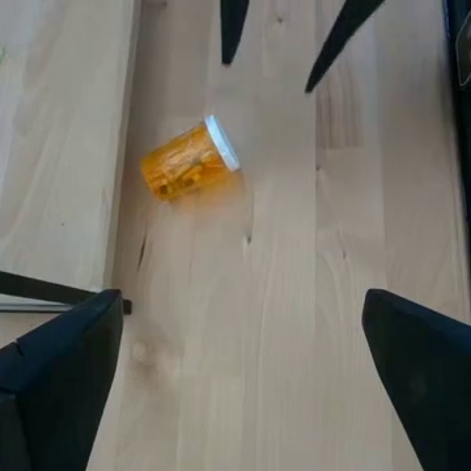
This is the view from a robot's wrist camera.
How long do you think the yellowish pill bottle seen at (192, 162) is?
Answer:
Approx. 7.0 centimetres.
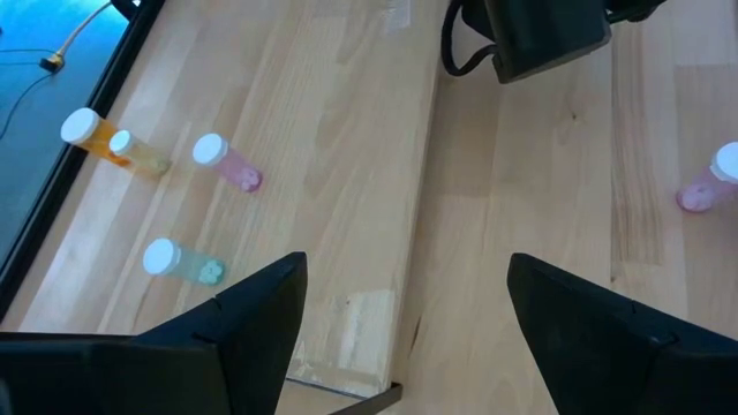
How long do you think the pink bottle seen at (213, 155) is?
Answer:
Approx. 6.5 centimetres.
